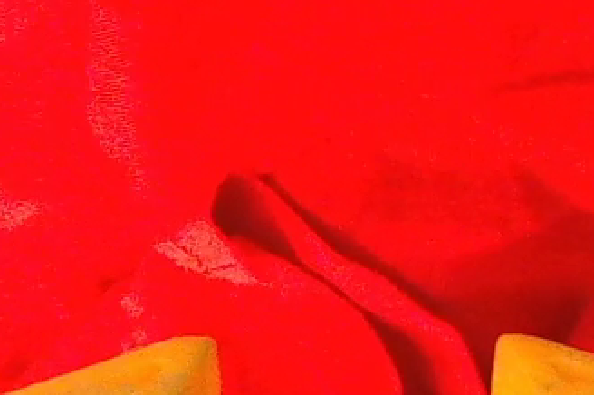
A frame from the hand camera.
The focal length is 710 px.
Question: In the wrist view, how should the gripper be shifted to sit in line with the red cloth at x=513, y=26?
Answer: Right 0.024 m, up 0.036 m.

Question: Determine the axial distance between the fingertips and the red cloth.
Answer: 0.032 m.

